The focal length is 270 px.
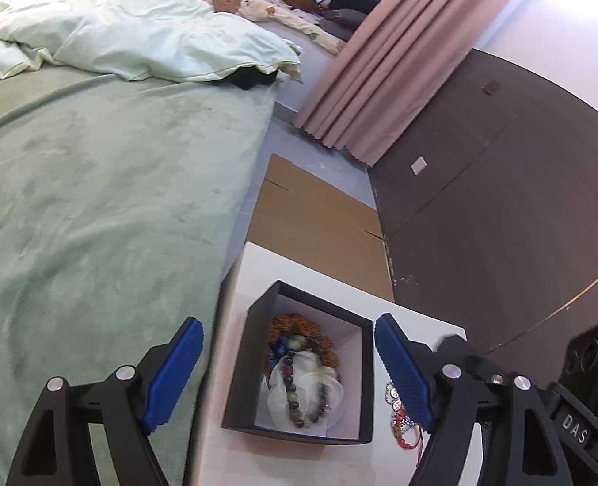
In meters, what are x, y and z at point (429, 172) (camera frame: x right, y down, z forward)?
(0.662, -0.353, 1.228)

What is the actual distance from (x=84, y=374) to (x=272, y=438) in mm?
160

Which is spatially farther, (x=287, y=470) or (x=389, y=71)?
(x=389, y=71)

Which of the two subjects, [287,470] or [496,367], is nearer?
[496,367]

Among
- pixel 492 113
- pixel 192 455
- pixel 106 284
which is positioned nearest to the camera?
pixel 192 455

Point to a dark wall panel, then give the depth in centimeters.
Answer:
(510, 185), 76.6 centimeters

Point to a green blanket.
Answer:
(68, 207)

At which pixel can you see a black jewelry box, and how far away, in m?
[245,361], 0.189 m

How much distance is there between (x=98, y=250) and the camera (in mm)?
196

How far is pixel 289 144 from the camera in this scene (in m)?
1.479

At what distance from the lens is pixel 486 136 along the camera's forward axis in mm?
927

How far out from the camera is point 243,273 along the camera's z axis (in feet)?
0.895

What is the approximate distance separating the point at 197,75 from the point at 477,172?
1079 mm

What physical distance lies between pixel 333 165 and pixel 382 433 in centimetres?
152.1

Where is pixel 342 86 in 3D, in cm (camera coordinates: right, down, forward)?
(25.1, -87.2, 133.0)

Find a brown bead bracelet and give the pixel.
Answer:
(289,324)

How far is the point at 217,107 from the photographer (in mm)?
458

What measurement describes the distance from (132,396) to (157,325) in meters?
0.153

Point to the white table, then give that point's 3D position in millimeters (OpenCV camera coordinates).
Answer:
(272, 476), at (-20, 192, 160)

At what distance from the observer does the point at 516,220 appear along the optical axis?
0.712 m

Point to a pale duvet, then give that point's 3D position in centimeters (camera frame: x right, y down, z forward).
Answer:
(135, 34), at (-30.9, -40.2, 33.1)

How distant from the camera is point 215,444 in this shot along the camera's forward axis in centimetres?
15.9

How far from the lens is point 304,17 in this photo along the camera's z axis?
1.385 meters
